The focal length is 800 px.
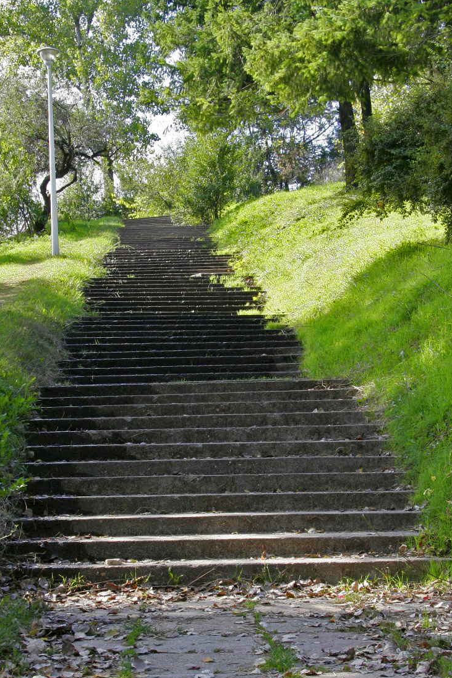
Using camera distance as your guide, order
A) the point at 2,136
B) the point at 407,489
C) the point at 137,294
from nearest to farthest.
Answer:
the point at 407,489 → the point at 137,294 → the point at 2,136

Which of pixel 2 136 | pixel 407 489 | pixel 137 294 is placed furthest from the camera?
pixel 2 136

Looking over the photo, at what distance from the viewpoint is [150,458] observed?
8.23 metres

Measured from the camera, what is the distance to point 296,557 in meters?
6.40

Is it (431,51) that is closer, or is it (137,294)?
(431,51)

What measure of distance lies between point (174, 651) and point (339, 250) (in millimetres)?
11947

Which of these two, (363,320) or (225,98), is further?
(225,98)

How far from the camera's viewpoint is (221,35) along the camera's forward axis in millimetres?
19750

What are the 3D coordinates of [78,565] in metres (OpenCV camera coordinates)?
(-1.17, 1.80, 6.25)

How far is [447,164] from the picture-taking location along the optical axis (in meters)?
8.45

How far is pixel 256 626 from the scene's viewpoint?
5.07 meters

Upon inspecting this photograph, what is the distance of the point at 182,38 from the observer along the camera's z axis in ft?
76.4

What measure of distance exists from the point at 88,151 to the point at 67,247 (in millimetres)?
7271

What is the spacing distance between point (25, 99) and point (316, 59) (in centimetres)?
1528

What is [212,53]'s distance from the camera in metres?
21.6

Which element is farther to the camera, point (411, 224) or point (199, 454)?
point (411, 224)

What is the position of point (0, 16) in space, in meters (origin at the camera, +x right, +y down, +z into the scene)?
(-9.79, -13.90, 35.94)

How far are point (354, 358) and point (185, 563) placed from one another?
471 centimetres

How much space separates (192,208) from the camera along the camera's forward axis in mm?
28231

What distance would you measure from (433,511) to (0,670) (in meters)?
3.72

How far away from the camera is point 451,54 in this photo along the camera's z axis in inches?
484

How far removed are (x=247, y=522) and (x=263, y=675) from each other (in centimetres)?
268

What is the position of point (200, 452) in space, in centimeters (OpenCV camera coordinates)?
(-26, 118, 829)
